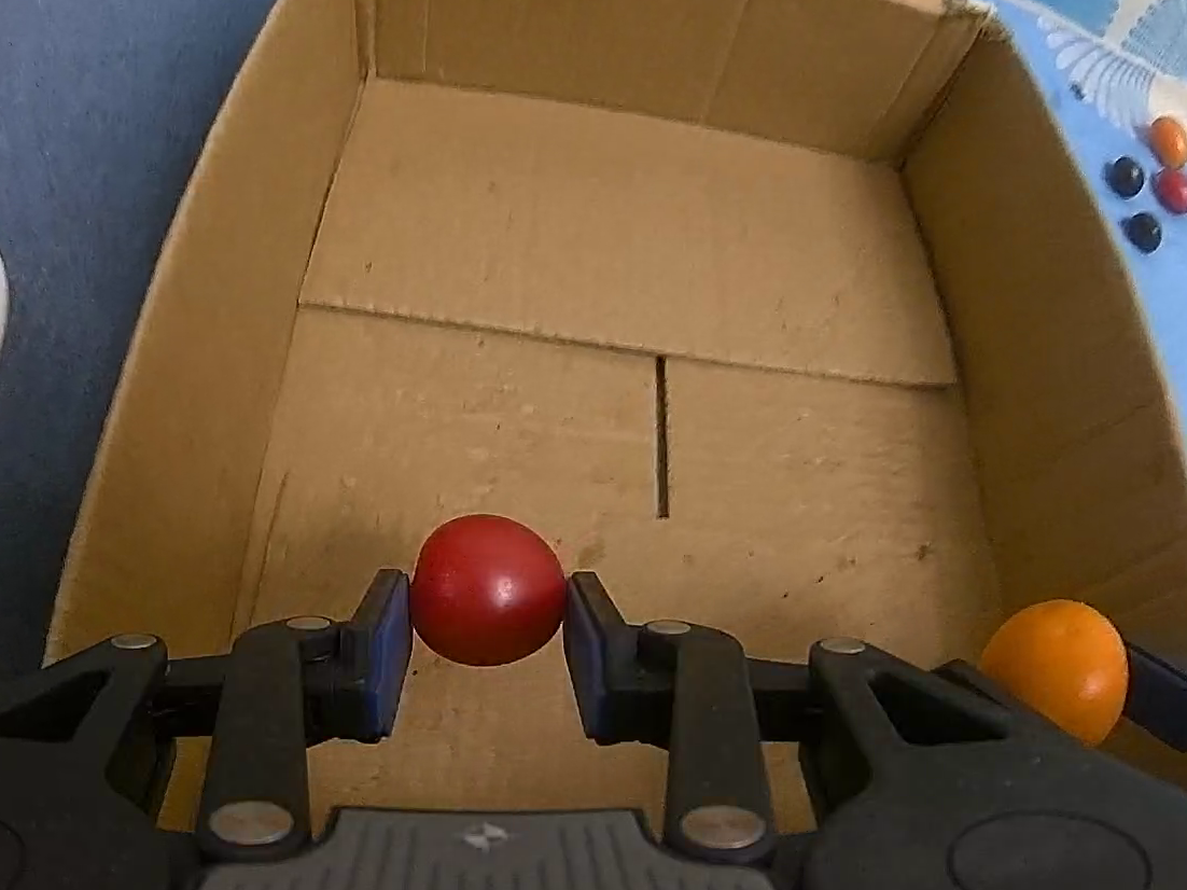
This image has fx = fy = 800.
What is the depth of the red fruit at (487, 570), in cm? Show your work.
Actual span ≈ 2.8 cm
Endpoints: (487, 514), (487, 665)
Span in pixels = 665 - 514 = 151 px
Depth = focal length × actual span / span in pixels = 800 × 2.8 / 151 = 14.8 cm
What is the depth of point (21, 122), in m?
0.179
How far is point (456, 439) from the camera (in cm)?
26.6
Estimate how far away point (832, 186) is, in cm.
33.9
